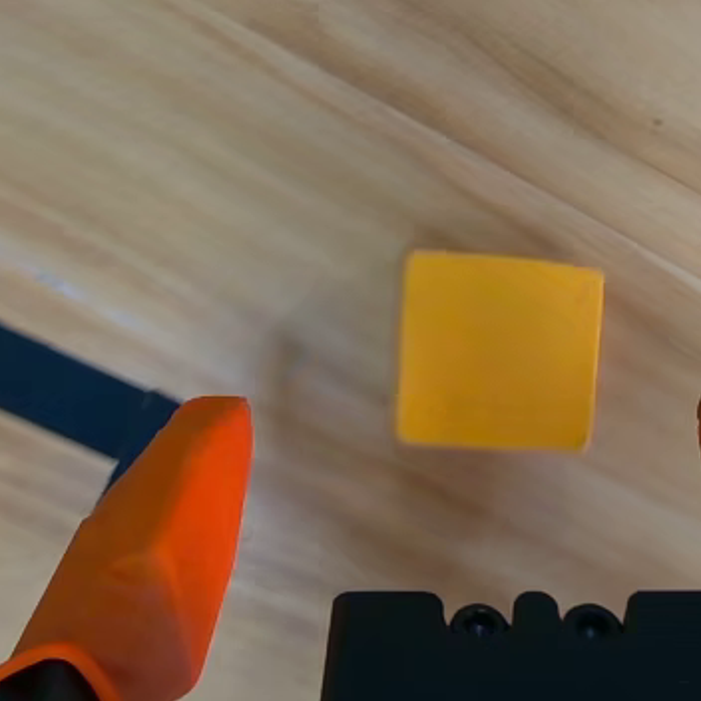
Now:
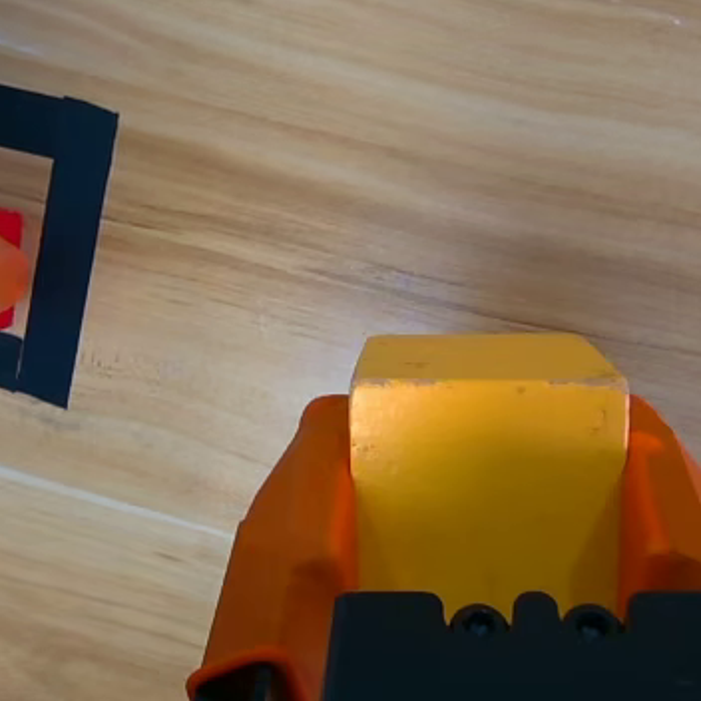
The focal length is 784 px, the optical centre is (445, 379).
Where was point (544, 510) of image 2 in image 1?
out of view
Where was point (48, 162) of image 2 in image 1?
[107, 467]
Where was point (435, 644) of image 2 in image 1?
on the gripper
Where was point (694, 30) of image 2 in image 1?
out of view
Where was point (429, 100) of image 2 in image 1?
[619, 505]
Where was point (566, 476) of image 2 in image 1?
out of view
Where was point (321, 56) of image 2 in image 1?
hidden
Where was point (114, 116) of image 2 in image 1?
hidden
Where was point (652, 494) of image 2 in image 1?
on the gripper
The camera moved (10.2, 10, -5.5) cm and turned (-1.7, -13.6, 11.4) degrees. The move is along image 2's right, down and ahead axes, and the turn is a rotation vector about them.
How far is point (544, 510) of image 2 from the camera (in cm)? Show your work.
Same point in image 1: out of view, so can't triangulate
Depth: about 12.5 cm
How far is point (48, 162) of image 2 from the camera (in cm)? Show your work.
Same point in image 1: (107, 467)
Lens distortion: small
Corrected for the turn = (107, 467) rotated by (1.7, 13.6, -11.4) degrees = (330, 481)
Disparity in y = 481 - 162 = 319 px
Pixels from centre = 481 - 379 = 102 px
Depth = (focal length * move down - pixels from centre * move ahead) / disparity = (784 * 10 - 102 * (-5.5)) / 319 = (7840 - (-561)) / 319 = 8401 / 319 = 26.3 cm
